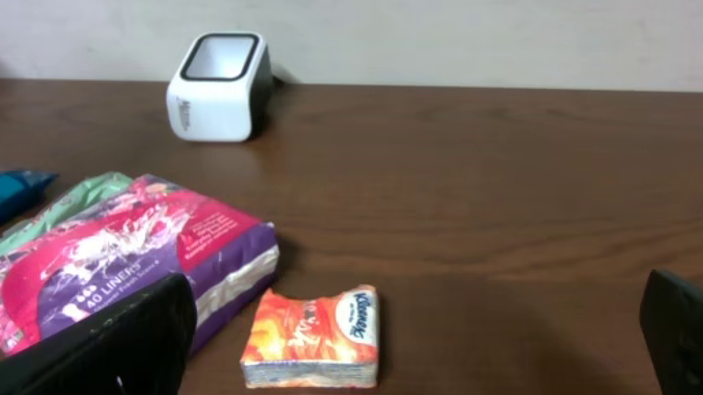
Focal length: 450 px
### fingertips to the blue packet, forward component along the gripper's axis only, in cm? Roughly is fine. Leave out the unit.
23

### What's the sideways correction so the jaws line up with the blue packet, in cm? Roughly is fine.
32 left

